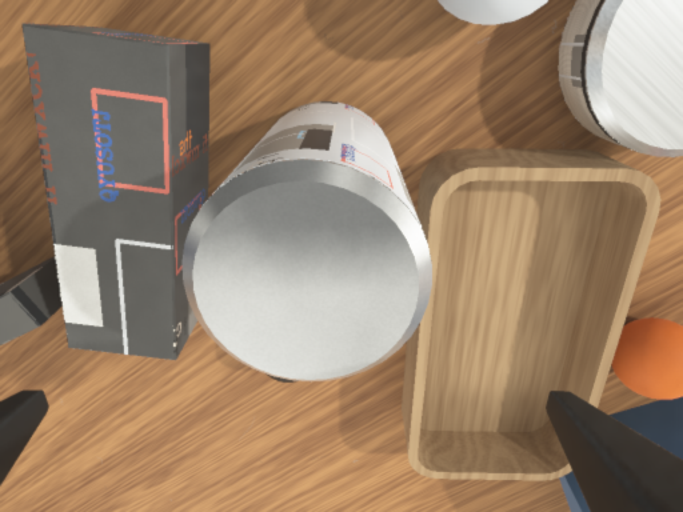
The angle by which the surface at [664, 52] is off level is 0 degrees.
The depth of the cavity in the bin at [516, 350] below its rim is 1.2 inches.
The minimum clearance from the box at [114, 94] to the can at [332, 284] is 1.0 inches.
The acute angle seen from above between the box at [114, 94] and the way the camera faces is 6 degrees.
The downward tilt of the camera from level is 65 degrees.
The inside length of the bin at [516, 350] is 6.8 inches.
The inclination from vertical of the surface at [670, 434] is 0 degrees.
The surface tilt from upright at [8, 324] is 90 degrees.
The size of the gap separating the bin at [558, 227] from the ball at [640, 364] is 0.5 inches.
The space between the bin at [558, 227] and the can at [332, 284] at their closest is 0.5 inches.
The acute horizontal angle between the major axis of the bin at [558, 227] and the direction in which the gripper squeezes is 90 degrees.
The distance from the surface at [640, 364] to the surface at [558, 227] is 3.2 inches.
